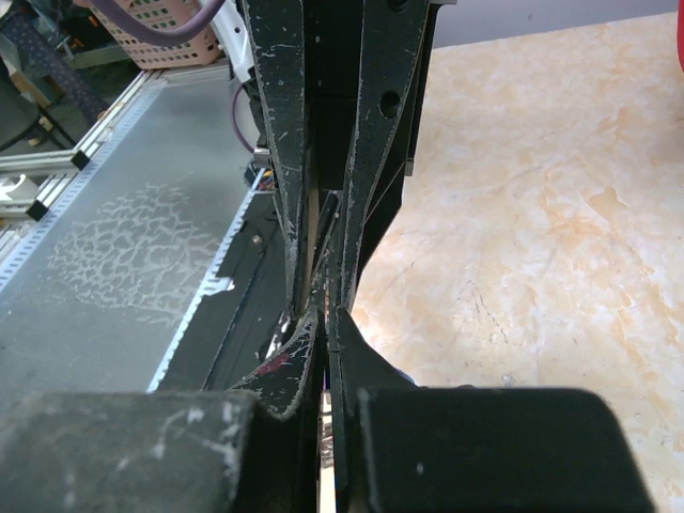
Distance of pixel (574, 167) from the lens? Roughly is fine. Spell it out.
seventeen inches
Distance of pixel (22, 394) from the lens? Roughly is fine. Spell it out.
eighteen inches
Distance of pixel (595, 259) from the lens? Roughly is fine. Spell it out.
fourteen inches
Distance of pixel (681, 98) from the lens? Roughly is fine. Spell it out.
seventeen inches
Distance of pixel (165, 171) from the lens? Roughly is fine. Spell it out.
twenty-six inches
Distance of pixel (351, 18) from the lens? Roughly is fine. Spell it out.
six inches
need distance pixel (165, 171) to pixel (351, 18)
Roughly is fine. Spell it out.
twenty-three inches
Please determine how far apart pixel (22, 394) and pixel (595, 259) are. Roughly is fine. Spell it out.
twenty-four inches
